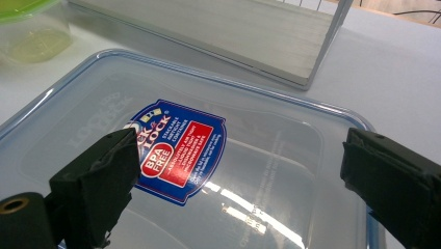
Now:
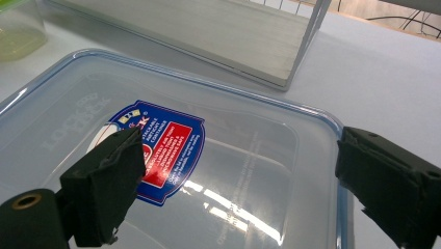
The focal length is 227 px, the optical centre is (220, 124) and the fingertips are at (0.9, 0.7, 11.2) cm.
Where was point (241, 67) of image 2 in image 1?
[261, 66]
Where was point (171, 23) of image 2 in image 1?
[190, 22]
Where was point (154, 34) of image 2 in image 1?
[174, 34]
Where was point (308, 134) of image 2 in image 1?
[332, 134]
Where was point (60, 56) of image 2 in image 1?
[85, 56]
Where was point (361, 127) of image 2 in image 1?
[390, 127]
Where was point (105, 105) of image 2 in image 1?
[127, 104]
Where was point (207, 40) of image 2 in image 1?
[226, 39]
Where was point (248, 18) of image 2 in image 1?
[267, 16]
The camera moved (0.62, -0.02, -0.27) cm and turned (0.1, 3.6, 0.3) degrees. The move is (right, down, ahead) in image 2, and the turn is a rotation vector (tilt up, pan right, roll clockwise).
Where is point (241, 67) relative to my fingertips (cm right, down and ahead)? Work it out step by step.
Match in image 1: (261, 66)
Lens distortion: small
Without the rotation = (261, 66) rotated by (-0.1, -3.6, -0.3) degrees = (246, 67)
Parallax in x = 246 − 241 = 5 px, too small to triangulate
Estimated depth ≈ 25.5 cm
Right of the camera = (x − centre x) × depth / focal length = (241 − 220) × 25.5 / 227 = 2.4 cm
Down from the camera = (y − centre y) × depth / focal length = (67 − 124) × 25.5 / 227 = -6.4 cm
Offset = (right, down, depth) − fingertips = (2.4, -6.4, 25.5) − (0.9, 0.7, 11.2) = (1.5, -7.1, 14.3) cm
Between the fingers? no
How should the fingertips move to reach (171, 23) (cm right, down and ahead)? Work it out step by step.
Match in image 1: (190, 22)
Lens distortion: small
Without the rotation = (190, 22) rotated by (-0.1, -3.6, -0.3) degrees = (175, 22)
Parallax in x = 175 − 171 = 4 px, too small to triangulate
Estimated depth ≈ 30.0 cm
Right of the camera ≈ -6.5 cm
Down from the camera ≈ -13.5 cm
Offset = (right, down, depth) − fingertips = (-6.5, -13.5, 30.0) − (0.9, 0.7, 11.2) = (-7.4, -14.2, 18.8) cm
Between the fingers? no
